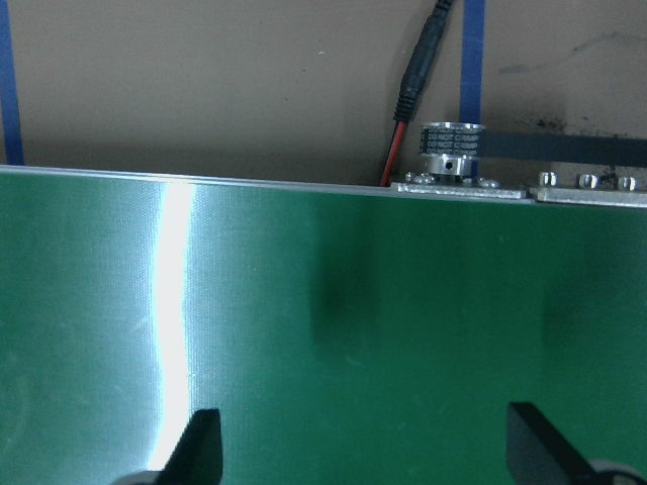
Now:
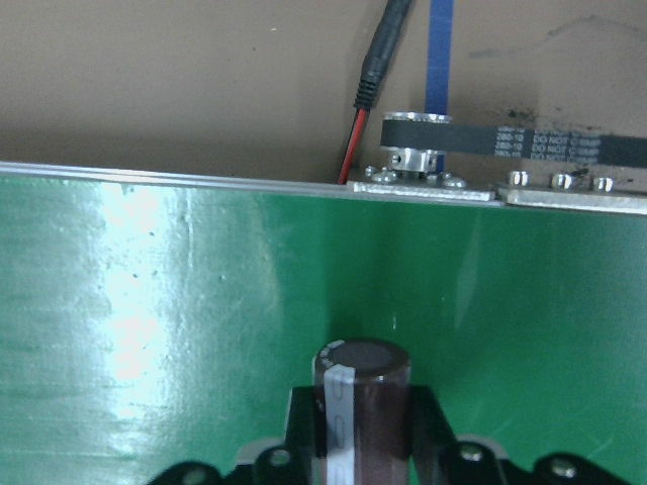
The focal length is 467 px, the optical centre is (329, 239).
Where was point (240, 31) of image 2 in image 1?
[291, 55]
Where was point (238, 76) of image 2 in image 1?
[289, 94]
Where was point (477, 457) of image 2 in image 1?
on the gripper
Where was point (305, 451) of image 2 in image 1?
on the gripper
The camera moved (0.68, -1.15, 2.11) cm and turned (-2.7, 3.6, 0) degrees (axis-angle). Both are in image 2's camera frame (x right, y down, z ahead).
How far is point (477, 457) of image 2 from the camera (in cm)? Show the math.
In image 1: it moves with the camera, so can't triangulate
Depth ≈ 11.1 cm
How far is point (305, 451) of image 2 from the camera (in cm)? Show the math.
In image 1: it moves with the camera, so can't triangulate
Depth ≈ 11.6 cm
